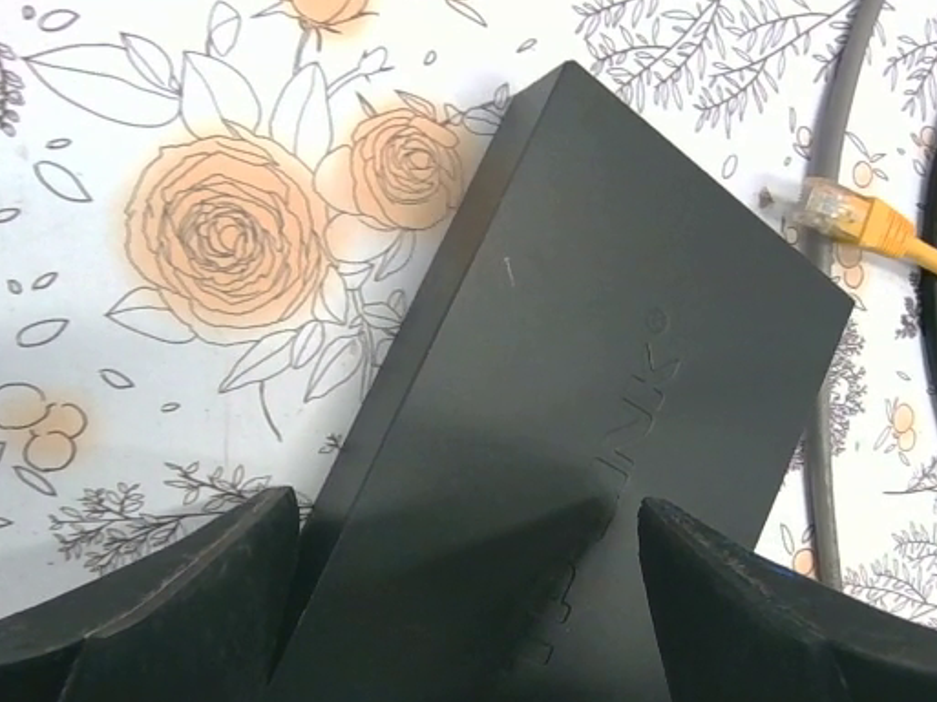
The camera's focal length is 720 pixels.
What's the remaining forward stroke to the matte-black box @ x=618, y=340? Roughly 2.9 centimeters ahead of the tips.
Looking at the image, how far left or right of the fingertips is the matte-black box? For the matte-black box: 3.1 centimeters right.
